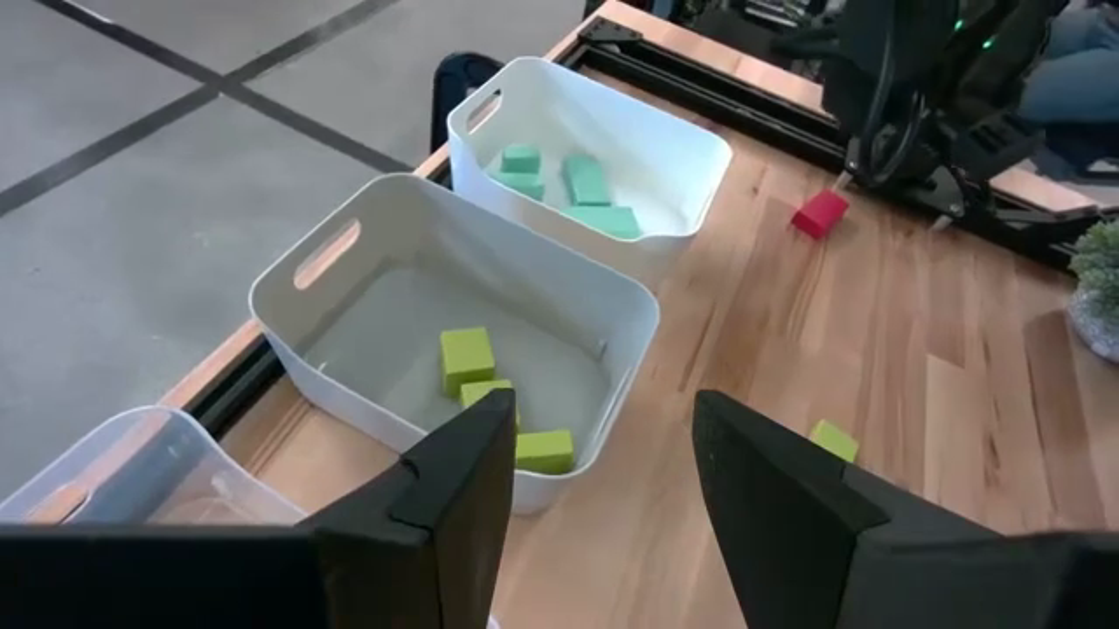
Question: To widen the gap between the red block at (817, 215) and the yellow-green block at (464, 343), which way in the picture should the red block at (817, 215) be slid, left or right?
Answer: Right

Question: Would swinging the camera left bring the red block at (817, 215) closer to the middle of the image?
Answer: No

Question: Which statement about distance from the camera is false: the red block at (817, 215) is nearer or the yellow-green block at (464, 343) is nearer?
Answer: The red block is nearer

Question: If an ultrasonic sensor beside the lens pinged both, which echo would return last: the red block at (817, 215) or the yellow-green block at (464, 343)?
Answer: The red block

